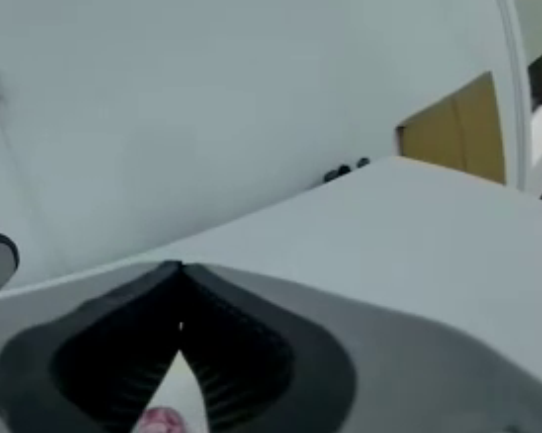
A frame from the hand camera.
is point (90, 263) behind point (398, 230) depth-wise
Yep.
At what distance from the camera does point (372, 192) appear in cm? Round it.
62
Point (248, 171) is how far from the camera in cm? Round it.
78
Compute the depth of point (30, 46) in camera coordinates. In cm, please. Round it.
44
